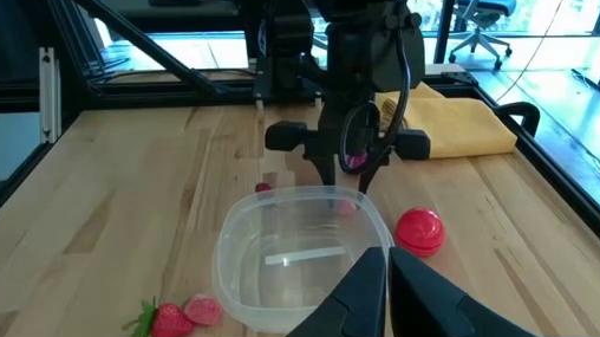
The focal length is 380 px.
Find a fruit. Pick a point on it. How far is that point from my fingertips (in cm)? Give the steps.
Where the fingertips would meet: pixel (390, 263), depth ≈ 10.9 cm
Fruit: pixel (202, 309), depth ≈ 35.6 cm
Forward = object depth - fingertip depth = 35.6 - 10.9 = 24.7 cm
Right of the fingertips ≈ -15.1 cm
Down from the fingertips ≈ 8.5 cm
Straight-line distance = √(forward² + right² + down²) = √(24.7² + (-15.1)² + 8.5²) = 30.2 cm
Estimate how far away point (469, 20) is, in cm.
343.0
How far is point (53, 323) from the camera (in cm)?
34.9
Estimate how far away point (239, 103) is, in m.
0.71
